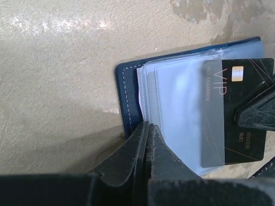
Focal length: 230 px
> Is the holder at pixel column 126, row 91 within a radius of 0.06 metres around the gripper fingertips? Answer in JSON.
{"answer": true}
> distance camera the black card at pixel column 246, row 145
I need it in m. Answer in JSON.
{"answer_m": 0.182}
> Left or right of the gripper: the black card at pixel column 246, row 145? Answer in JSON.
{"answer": "right"}
